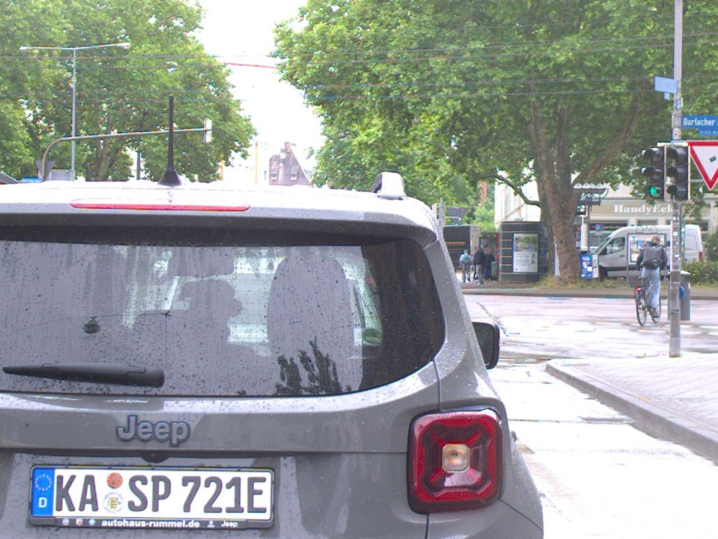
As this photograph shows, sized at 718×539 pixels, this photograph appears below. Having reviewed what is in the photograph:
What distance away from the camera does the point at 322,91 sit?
252 feet

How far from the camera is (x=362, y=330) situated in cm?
442

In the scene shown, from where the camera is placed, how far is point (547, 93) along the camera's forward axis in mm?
78247

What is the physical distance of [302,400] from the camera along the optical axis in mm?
4361

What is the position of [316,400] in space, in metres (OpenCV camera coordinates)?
(-0.09, 0.28, 4.40)

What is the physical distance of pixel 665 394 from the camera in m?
20.8

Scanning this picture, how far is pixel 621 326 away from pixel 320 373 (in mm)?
34225

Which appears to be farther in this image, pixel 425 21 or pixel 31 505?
pixel 425 21

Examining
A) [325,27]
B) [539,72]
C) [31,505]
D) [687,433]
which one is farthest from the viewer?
[325,27]

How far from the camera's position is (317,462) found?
438 centimetres

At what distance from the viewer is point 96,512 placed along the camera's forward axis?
4.35 metres

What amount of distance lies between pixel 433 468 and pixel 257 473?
391 millimetres

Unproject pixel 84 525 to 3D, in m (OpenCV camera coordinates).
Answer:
(-0.58, 0.54, 4.37)

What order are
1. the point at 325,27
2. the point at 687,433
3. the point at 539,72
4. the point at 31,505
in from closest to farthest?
the point at 31,505, the point at 687,433, the point at 539,72, the point at 325,27

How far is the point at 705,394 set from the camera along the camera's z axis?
2064 centimetres

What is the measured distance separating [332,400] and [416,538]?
1.13ft

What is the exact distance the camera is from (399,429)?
4435mm

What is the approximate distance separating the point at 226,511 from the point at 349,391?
377 mm

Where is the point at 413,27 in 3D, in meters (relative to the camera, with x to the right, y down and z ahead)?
(1.97, -8.68, 73.83)

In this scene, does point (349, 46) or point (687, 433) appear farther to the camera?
point (349, 46)

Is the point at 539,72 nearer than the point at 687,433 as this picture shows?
No

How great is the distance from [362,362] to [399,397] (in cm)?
14

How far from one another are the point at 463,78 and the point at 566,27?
6.92 m
